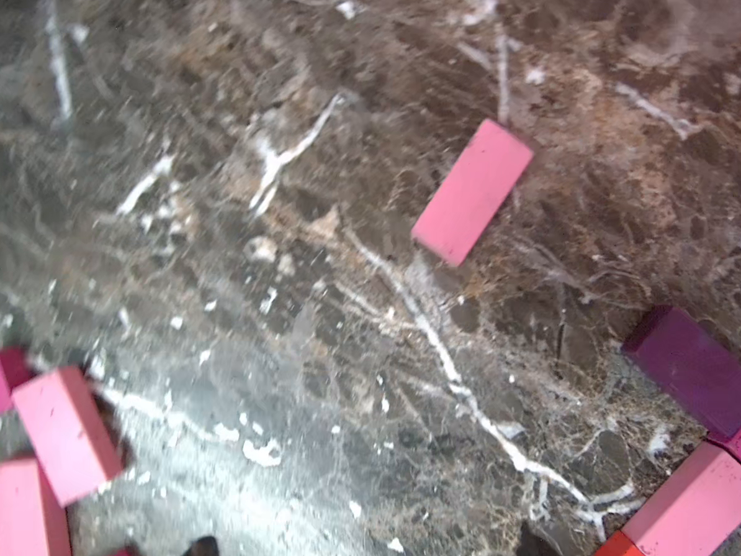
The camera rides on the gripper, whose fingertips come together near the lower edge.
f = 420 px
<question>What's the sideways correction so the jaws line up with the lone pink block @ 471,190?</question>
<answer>Right: 4.9 centimeters</answer>
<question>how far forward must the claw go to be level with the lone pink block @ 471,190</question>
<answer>14.3 centimeters</answer>
